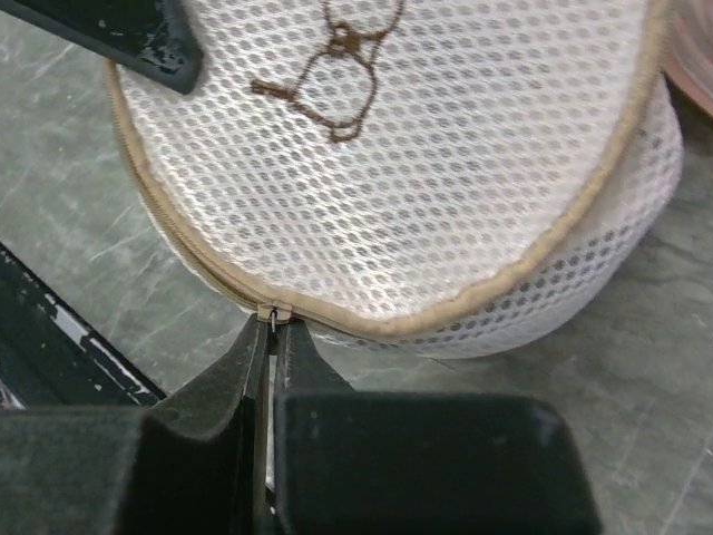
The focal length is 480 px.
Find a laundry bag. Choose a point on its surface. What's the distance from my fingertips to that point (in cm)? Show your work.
Where the fingertips would meet: pixel (279, 326), depth: about 14.9 cm
Laundry bag: pixel (406, 172), depth: about 13.4 cm
Ahead = object depth - fingertip depth = 13.4 - 14.9 = -1.5 cm
Right of the fingertips: about 3.6 cm
Down from the fingertips: about -4.4 cm
Total distance = sqrt(ahead^2 + right^2 + down^2) = sqrt((-1.5)^2 + 3.6^2 + (-4.4)^2) = 5.9 cm
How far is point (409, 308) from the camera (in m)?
0.130
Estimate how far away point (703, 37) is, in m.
0.205
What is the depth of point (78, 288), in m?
0.318
